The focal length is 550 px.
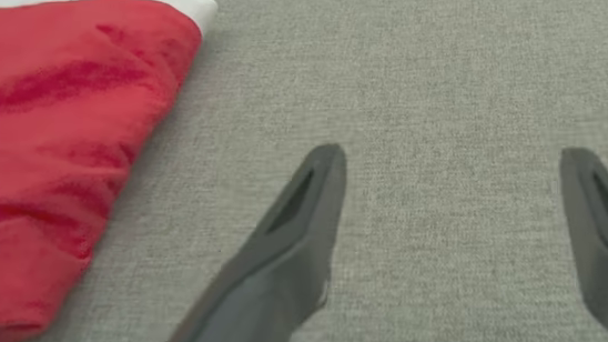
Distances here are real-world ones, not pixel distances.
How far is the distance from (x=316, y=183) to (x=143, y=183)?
5.68 inches

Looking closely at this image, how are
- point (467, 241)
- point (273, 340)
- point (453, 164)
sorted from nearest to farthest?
point (273, 340), point (467, 241), point (453, 164)

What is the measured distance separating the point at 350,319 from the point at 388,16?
6.29 inches

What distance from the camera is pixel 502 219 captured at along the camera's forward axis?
6.77 inches

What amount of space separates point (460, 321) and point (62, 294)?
0.400ft

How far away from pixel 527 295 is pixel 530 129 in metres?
0.068

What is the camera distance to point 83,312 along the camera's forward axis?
0.196m

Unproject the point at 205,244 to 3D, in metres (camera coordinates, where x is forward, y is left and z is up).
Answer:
(0.199, 0.031, -0.024)

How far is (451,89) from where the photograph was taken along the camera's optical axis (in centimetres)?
21.9

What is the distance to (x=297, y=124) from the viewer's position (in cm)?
22.6

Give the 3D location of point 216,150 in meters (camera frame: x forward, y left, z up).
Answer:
(0.229, 0.033, 0.009)

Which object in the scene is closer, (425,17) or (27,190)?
(27,190)

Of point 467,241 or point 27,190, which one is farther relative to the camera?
point 27,190

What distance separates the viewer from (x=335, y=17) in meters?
0.279

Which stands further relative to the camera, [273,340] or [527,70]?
[527,70]

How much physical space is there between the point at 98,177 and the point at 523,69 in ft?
0.538

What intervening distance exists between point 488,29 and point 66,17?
18.2 cm

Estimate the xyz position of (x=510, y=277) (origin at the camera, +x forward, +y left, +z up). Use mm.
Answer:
(159, -61, -32)

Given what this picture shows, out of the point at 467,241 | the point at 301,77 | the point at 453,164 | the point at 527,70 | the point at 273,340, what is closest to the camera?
the point at 273,340

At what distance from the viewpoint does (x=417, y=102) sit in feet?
0.714

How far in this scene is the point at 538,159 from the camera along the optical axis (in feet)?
0.602

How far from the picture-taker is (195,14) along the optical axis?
268 millimetres

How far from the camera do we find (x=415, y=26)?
0.842 ft
